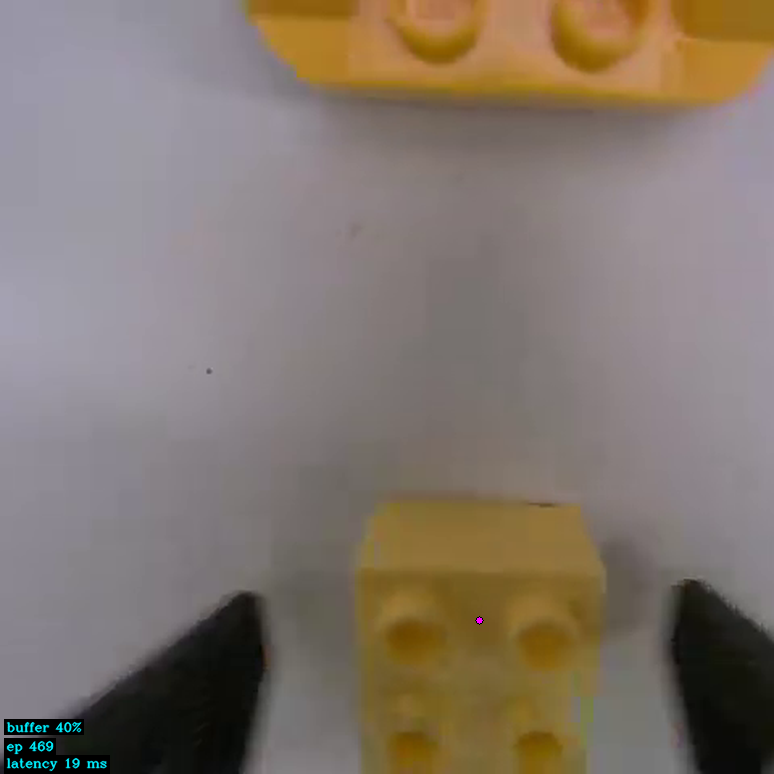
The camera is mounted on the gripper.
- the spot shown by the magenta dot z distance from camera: 3 in
